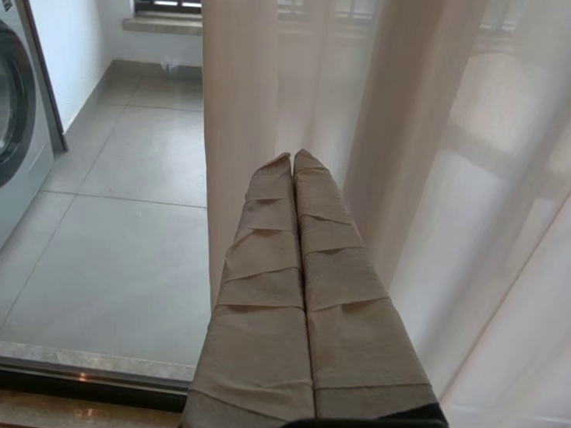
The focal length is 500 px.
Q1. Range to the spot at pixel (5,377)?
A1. about 113 centimeters

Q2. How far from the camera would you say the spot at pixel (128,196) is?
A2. about 163 centimeters

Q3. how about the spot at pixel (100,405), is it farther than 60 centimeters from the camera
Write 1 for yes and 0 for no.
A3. 1

